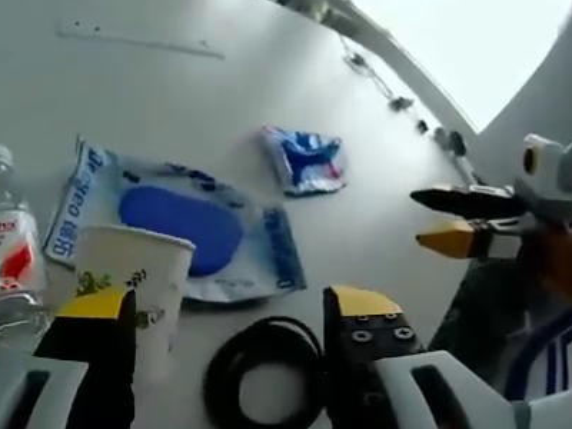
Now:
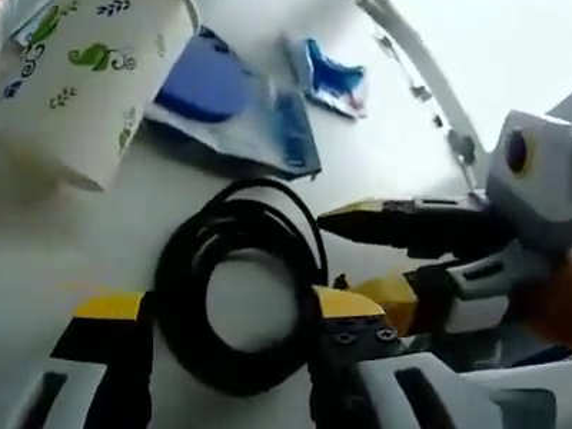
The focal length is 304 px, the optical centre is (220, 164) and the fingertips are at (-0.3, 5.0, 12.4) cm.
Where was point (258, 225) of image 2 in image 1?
[266, 344]
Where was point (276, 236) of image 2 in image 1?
[285, 345]
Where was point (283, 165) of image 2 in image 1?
[277, 289]
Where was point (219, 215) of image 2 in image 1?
[237, 347]
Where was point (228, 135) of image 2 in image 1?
[230, 279]
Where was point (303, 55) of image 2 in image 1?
[281, 155]
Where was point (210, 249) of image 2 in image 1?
[239, 363]
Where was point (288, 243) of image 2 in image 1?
[291, 348]
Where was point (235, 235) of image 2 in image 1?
[251, 355]
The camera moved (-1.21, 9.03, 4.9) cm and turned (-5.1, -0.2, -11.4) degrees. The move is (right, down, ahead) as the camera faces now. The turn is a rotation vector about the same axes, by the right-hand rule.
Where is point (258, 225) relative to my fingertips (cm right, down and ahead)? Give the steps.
In image 1: (266, 344)
Lens distortion: too large to triangulate
Depth by eye ≈ 16.9 cm
Right of the camera = (x − centre x) × depth ÷ focal length = (258 − 220) × 16.9 ÷ 304 = 2.1 cm
Down from the camera = (y − centre y) × depth ÷ focal length = (225 − 164) × 16.9 ÷ 304 = 3.4 cm
From the fingertips = (right, down, depth) − fingertips = (2.1, 3.4, 16.9) − (-0.3, 5.0, 12.4) = (2.4, -1.6, 4.5) cm
Would closing now pinch that exact spot? no
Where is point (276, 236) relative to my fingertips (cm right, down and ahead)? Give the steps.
In image 1: (285, 345)
Lens distortion: too large to triangulate
Depth by eye ≈ 17.3 cm
Right of the camera ≈ 3.3 cm
Down from the camera ≈ 4.2 cm
From the fingertips = (right, down, depth) − fingertips = (3.3, 4.2, 17.3) − (-0.3, 5.0, 12.4) = (3.6, -0.8, 4.9) cm
Would closing now pinch that exact spot? no
